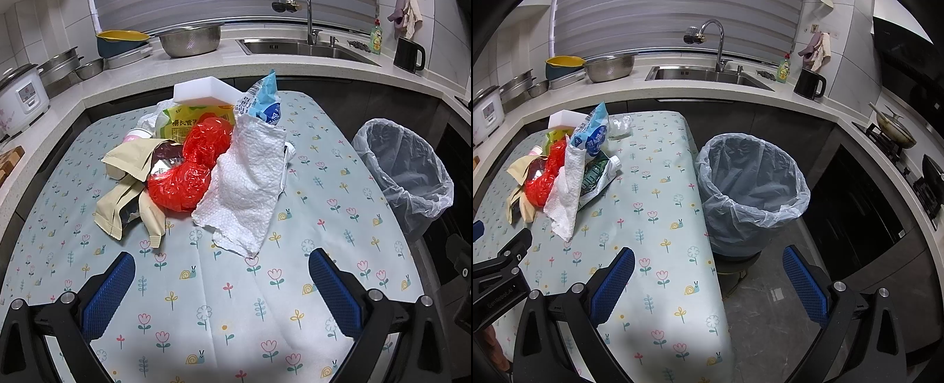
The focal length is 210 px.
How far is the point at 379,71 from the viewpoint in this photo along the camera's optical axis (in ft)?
1.82

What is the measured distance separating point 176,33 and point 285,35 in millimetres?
649

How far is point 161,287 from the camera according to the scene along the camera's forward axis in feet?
0.71

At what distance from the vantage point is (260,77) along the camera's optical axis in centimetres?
57.0

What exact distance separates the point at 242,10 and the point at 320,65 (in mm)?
677

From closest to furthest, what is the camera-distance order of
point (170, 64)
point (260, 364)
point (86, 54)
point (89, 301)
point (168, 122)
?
point (89, 301)
point (260, 364)
point (168, 122)
point (170, 64)
point (86, 54)

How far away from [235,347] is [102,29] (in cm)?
143.4

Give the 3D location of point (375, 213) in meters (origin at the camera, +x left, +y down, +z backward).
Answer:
(-0.201, 0.032, -0.257)

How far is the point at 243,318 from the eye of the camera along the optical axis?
190 mm

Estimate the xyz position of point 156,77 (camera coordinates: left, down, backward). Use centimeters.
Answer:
(22.6, -33.3, -53.0)

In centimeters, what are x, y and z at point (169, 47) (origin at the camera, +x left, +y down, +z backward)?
(23.5, -53.9, -63.2)

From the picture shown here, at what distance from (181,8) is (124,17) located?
32.4cm

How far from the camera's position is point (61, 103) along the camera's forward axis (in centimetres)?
56.1

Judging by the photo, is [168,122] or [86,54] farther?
[86,54]

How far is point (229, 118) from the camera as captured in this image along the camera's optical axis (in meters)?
0.32

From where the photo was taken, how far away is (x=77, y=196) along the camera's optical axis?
32.7 centimetres

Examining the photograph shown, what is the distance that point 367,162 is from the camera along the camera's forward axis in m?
0.34

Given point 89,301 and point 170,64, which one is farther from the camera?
point 170,64

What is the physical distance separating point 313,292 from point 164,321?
164mm

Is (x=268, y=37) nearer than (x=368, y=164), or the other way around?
(x=368, y=164)

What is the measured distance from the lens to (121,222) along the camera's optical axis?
0.24 meters

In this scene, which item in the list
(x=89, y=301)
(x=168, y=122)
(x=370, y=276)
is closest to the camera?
(x=89, y=301)

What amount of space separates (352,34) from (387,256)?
4.501ft
